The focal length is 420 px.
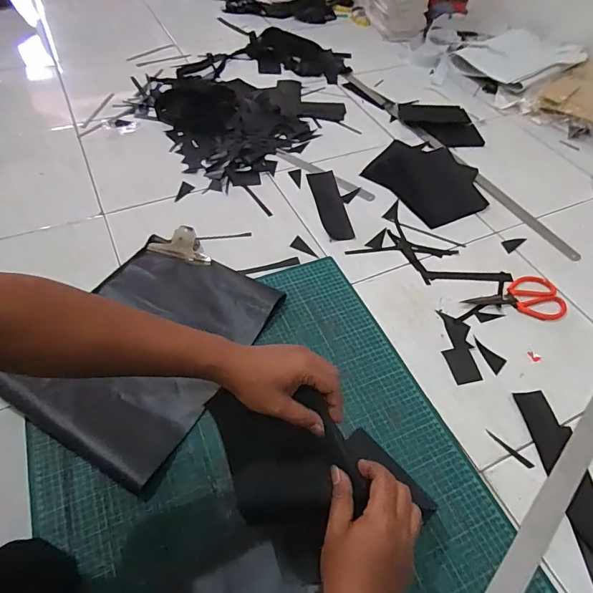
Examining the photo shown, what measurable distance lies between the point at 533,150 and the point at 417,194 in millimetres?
448

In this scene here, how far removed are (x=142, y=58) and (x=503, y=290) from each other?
1.411 m

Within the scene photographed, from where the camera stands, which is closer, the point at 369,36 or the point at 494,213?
the point at 494,213

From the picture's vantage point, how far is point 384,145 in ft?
3.956

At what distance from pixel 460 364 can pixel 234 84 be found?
1127mm

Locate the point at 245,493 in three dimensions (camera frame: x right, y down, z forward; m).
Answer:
(-0.057, 0.221, 0.477)

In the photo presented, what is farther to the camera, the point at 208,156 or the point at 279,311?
the point at 208,156

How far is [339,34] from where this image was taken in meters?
1.719

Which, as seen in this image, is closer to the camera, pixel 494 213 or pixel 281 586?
pixel 281 586

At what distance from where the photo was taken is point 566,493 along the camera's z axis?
629 millimetres

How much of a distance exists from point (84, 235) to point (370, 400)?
698 mm

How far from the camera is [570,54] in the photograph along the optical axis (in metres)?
1.414

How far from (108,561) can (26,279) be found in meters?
0.406

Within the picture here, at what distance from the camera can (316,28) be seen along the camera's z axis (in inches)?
68.38

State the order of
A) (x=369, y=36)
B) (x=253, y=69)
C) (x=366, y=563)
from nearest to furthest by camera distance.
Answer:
(x=366, y=563), (x=253, y=69), (x=369, y=36)

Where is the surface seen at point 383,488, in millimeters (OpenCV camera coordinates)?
(81, 179, 396)

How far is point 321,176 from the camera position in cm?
109.2

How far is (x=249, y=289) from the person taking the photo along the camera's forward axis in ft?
2.664

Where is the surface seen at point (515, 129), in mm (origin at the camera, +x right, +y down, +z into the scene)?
(664, -505, 1290)

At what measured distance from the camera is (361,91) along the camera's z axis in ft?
4.567

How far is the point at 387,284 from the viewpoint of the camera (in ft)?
2.879

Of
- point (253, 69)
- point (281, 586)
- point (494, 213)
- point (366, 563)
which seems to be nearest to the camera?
point (366, 563)

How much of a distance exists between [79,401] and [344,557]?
1.571 feet
